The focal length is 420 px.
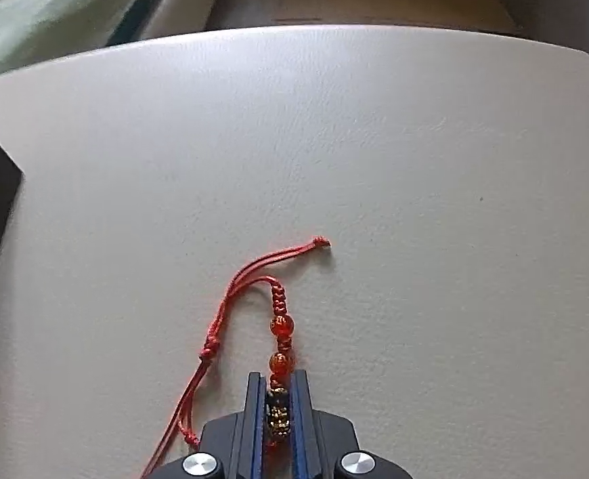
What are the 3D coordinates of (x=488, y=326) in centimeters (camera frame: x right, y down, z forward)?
(6.6, 2.8, 12.9)

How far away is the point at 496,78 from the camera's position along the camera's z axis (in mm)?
190

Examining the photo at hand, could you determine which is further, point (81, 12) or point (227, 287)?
point (81, 12)

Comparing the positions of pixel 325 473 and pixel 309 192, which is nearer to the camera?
pixel 325 473

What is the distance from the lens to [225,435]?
0.287 ft

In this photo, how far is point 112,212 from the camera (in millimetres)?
169

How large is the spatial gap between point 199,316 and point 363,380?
6.0cm

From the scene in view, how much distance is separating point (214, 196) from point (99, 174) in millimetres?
63

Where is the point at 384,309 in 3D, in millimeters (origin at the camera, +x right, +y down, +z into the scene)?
(30, 23, 136)

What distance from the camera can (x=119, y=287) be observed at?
15.0 cm

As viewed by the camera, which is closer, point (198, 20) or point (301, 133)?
point (301, 133)

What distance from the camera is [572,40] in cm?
68.1

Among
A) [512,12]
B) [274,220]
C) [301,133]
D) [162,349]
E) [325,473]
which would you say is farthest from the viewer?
[512,12]

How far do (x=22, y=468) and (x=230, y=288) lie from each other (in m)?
0.11

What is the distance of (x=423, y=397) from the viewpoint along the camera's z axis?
12.0 centimetres

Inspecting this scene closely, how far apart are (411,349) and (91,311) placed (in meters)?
0.12

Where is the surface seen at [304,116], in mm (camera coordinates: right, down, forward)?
(5, -56, 185)

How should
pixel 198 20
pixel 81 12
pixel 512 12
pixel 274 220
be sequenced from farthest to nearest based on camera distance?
pixel 512 12
pixel 198 20
pixel 81 12
pixel 274 220

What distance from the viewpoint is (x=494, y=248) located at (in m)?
0.14

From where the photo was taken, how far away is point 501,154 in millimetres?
165

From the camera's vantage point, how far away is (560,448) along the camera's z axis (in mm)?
103

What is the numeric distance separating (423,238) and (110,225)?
127 mm

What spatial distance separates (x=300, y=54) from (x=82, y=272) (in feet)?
0.51
